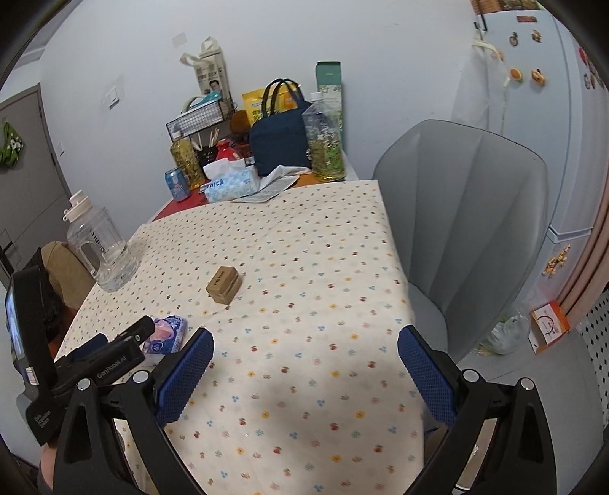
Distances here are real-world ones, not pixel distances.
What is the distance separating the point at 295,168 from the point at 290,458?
644 millimetres

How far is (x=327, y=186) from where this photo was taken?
0.528m

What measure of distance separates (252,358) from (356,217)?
303mm

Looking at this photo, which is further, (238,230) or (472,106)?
(472,106)

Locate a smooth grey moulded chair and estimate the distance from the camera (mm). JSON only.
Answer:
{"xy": [476, 229], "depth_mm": 407}

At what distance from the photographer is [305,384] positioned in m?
0.212

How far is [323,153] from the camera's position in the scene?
1.740 ft

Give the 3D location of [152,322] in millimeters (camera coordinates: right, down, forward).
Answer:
(-147, 59, 187)

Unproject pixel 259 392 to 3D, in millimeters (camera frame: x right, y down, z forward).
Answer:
(-47, 136, 212)

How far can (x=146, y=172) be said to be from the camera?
973 mm

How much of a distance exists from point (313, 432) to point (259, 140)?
67.1 cm

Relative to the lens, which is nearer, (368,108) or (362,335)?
(362,335)

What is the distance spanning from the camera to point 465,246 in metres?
0.446

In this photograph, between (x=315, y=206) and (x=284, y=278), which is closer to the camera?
(x=284, y=278)

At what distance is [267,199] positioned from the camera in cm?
53.1

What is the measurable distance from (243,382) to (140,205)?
1.339 m

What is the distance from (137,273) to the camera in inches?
16.66

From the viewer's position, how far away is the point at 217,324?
0.946ft
